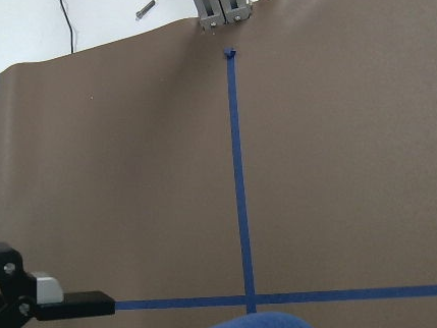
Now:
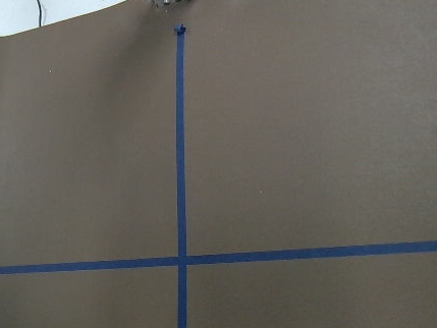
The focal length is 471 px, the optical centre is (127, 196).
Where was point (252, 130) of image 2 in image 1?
[317, 159]
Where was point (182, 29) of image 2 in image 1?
[232, 52]
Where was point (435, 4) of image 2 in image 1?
out of view
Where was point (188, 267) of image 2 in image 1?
[258, 307]
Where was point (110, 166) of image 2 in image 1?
[164, 198]
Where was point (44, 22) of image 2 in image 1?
[78, 46]
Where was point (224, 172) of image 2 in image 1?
[290, 204]
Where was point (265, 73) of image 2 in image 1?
[327, 99]
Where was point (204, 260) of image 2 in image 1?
[274, 299]
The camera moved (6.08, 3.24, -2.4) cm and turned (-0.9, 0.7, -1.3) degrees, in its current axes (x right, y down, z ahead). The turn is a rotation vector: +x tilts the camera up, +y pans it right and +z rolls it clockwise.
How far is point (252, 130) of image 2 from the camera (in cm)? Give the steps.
In image 1: (317, 159)
Lens distortion: small
Without the rotation = (317, 159) rotated by (0.9, -0.7, 1.3) degrees = (311, 156)
Disparity in x = 311 − 252 = 59 px
Pixels from centre = 311 − 127 = 184 px
Depth = (focal length × move right − pixels from centre × move ahead) / disparity = (471 × 6.08 − 184 × (-2.4)) / 59 = (2863.68 − (-441.6)) / 59 = 3305.28 / 59 = 56.0 cm
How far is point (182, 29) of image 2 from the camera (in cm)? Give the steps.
In image 1: (232, 52)
Lens distortion: small
Without the rotation = (232, 52) rotated by (0.9, -0.7, 1.3) degrees = (230, 47)
Disparity in x = 230 − 182 = 48 px
Pixels from centre = 230 − 127 = 103 px
Depth = (focal length × move right − pixels from centre × move ahead) / disparity = (471 × 6.08 − 103 × (-2.4)) / 48 = (2863.68 − (-247.2)) / 48 = 3110.88 / 48 = 64.8 cm
